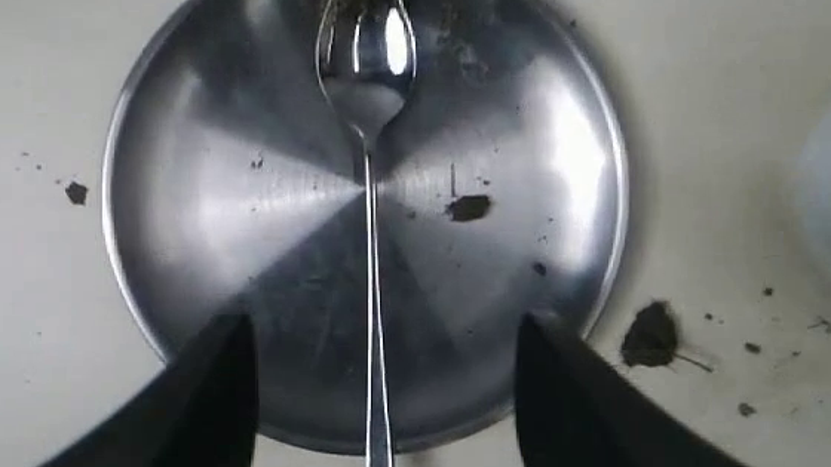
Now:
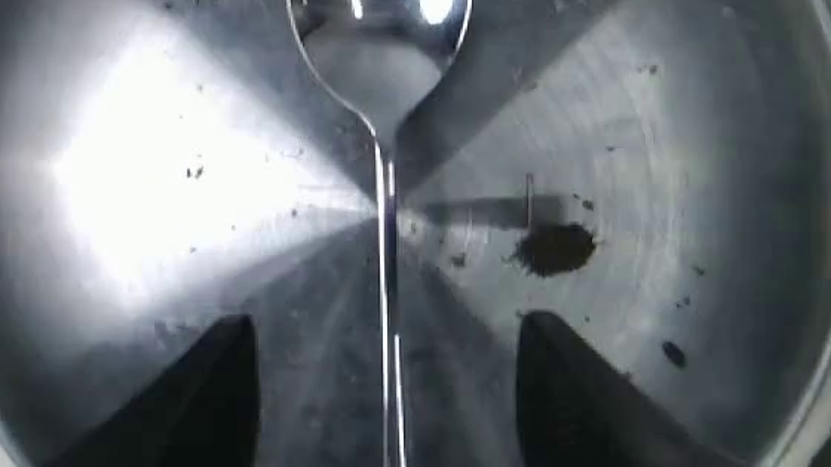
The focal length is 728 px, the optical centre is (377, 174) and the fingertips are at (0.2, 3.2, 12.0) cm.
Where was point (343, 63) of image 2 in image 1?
[347, 96]
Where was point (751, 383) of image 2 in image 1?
[578, 283]
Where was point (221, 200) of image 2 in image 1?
[273, 182]
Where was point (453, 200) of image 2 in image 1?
[408, 181]
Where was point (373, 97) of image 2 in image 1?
[363, 115]
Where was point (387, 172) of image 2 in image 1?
[371, 162]
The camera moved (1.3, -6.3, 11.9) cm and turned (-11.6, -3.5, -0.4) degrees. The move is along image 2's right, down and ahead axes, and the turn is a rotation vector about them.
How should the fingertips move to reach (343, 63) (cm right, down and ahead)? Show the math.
Same point in image 1: (347, 96)
Lens distortion: small
Corrected for the turn = (347, 96) rotated by (11.6, 3.5, 0.4) degrees = (392, -59)
Shift in y = -59 − 63 = -122 px
Pixels from centre = -59 − 174 = -233 px
Depth = (focal length × move down − pixels from centre × move ahead) / shift = (728 × (-6.3) − (-233) × 11.9) / (-122) = (-4586.4 − (-2772.7)) / (-122) = -1813.7 / (-122) = 14.9 cm
Right of the camera = (x − centre x) × depth / focal length = (343 − 377) × 14.9 / 728 = -0.7 cm
Down from the camera = (y − centre y) × depth / focal length = (63 − 174) × 14.9 / 728 = -2.3 cm
From the fingertips = (right, down, depth) − fingertips = (-0.7, -2.3, 14.9) − (0.2, 3.2, 12.0) = (-0.9, -5.5, 2.9) cm
Is that point where the fingertips would close? no
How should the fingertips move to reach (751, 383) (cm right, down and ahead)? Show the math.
Same point in image 1: (578, 283)
Lens distortion: small
Corrected for the turn = (578, 283) rotated by (11.6, 3.5, 0.4) degrees = (624, 137)
Shift in y = 137 − 383 = -246 px
Pixels from centre = 137 − 174 = -37 px
Depth = (focal length × move down − pixels from centre × move ahead) / shift = (728 × (-6.3) − (-37) × 11.9) / (-246) = (-4586.4 − (-440.3)) / (-246) = -4146.1 / (-246) = 16.9 cm
Right of the camera = (x − centre x) × depth / focal length = (751 − 377) × 16.9 / 728 = 8.7 cm
Down from the camera = (y − centre y) × depth / focal length = (383 − 174) × 16.9 / 728 = 4.9 cm
From the fingertips = (right, down, depth) − fingertips = (8.7, 4.9, 16.9) − (0.2, 3.2, 12.0) = (8.5, 1.7, 4.9) cm
Is that point where the fingertips would close? no
